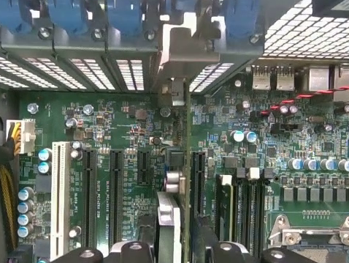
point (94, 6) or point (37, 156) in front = point (94, 6)
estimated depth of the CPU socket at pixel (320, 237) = 23 centimetres
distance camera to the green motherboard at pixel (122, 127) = 22 centimetres
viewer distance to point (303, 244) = 23 centimetres
